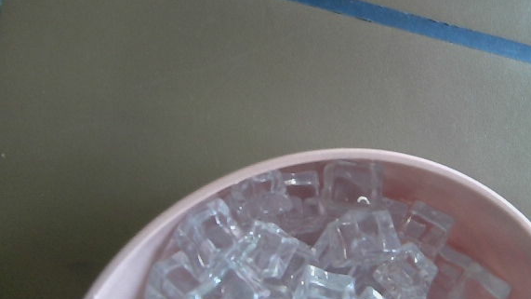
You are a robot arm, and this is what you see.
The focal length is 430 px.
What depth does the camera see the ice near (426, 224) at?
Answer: about 0.207 metres
